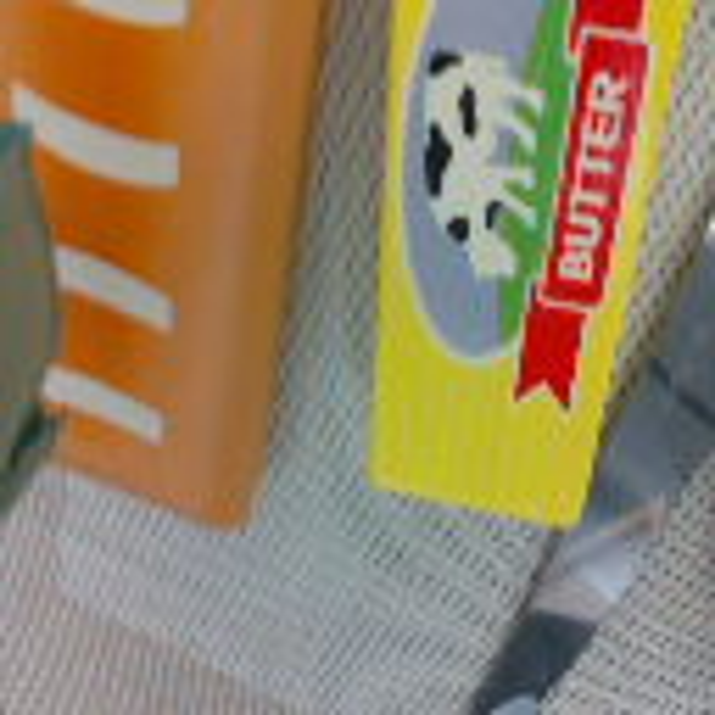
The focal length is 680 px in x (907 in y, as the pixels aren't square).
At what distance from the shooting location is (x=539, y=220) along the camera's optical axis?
0.097m

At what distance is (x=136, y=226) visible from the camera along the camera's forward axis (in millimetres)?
107

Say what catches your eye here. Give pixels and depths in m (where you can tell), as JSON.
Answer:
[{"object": "orange ridged biscuit block", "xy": [153, 237], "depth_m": 0.107}, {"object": "flat yellow butter packet", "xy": [516, 254]}]

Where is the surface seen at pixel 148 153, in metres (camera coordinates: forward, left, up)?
(0.103, 0.031, 0.024)

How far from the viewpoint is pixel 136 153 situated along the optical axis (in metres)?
0.103

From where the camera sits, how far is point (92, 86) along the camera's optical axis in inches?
4.00

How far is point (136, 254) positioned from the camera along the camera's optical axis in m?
0.108

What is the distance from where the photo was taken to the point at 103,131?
103 millimetres

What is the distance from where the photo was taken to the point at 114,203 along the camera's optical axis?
0.349ft

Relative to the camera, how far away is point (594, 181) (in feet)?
0.315
